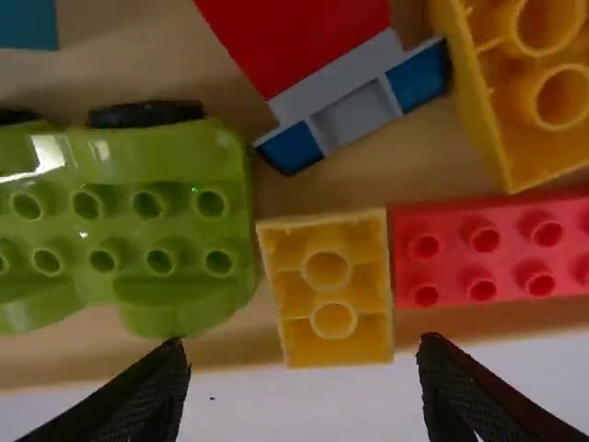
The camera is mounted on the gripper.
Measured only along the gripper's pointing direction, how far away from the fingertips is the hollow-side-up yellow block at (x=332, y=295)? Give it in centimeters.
Close to 1.0 centimetres.
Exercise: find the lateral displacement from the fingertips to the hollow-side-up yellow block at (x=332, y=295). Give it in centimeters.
I'd say 0.8 centimetres right.
